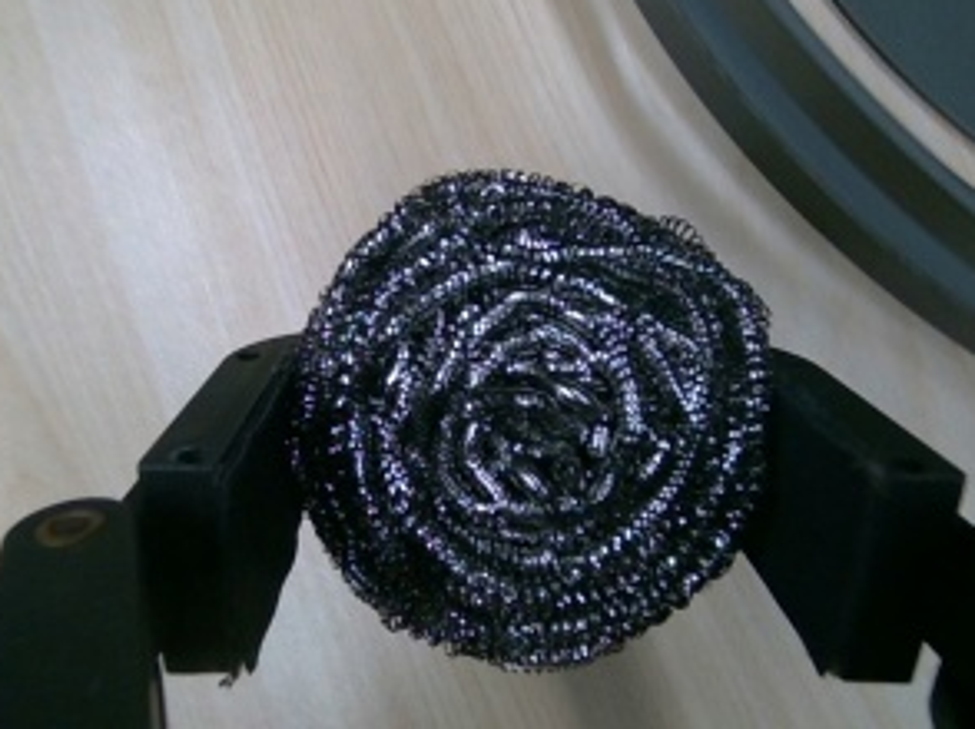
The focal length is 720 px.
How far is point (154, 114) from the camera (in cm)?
16.3
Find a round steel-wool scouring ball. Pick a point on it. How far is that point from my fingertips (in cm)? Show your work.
Where the fingertips would meet: pixel (496, 372), depth ≈ 11.2 cm
Round steel-wool scouring ball: pixel (535, 389), depth ≈ 6.6 cm
Ahead = object depth - fingertip depth = 6.6 - 11.2 = -4.6 cm
Right of the fingertips ≈ 0.0 cm
Down from the fingertips ≈ -0.1 cm
Straight-line distance = √(ahead² + right² + down²) = √((-4.6)² + 0.0² + (-0.1)²) = 4.6 cm
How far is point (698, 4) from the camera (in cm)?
14.7
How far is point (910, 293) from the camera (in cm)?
14.4
